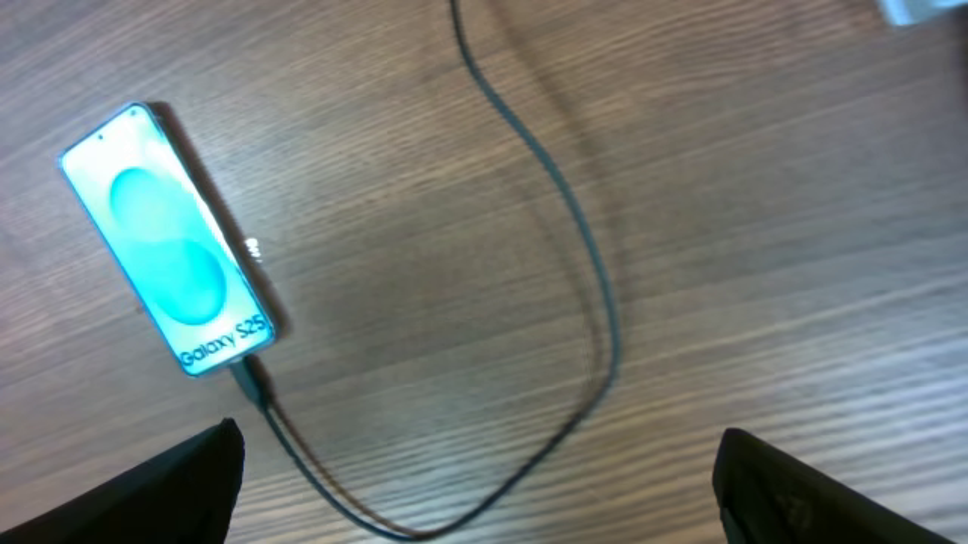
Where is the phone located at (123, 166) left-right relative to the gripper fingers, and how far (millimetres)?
My estimate is 198 mm to the left.
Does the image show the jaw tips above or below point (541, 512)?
The jaw tips appear above point (541, 512) in the image.
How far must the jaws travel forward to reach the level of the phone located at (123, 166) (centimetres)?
Estimated 19.4 cm.
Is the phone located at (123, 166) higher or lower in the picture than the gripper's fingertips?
The phone located at (123, 166) is higher in the picture.
